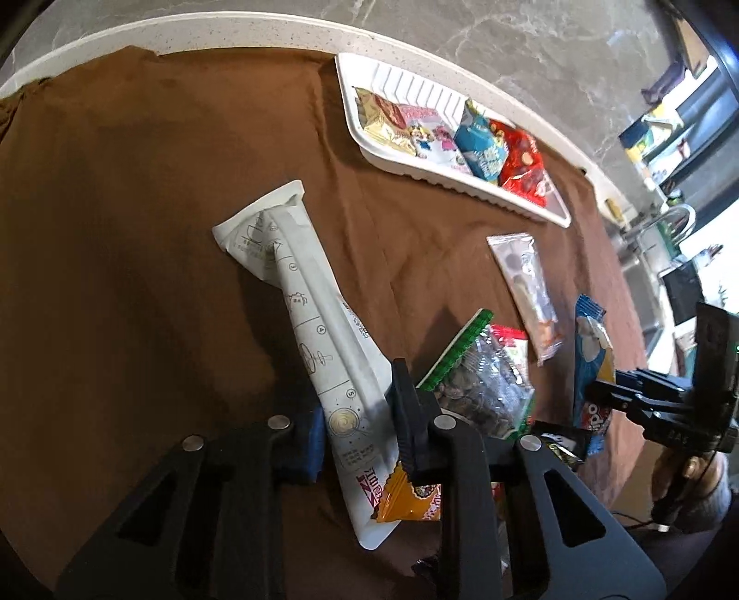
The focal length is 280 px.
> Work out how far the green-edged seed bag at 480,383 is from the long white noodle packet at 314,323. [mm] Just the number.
97
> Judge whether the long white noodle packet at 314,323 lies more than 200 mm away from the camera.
Nope.
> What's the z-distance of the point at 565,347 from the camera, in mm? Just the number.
219
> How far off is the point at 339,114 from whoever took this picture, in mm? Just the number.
209
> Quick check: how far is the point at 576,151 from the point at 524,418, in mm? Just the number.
594
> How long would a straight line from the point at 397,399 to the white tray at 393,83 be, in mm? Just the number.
340
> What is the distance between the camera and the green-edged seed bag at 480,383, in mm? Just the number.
137
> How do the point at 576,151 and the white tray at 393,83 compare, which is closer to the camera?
white tray at 393,83
